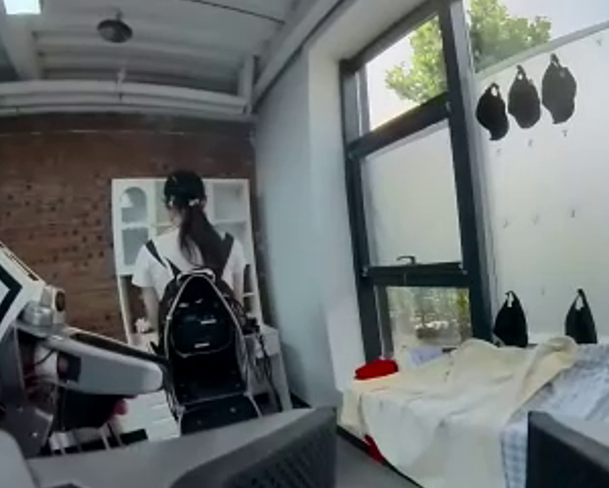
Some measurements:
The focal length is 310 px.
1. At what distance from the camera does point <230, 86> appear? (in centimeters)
264 cm
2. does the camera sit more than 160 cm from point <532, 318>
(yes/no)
no
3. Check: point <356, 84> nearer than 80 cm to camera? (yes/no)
no
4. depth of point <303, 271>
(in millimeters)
2060 mm
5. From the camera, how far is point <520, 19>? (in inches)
38 in
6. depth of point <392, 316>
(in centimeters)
190 cm
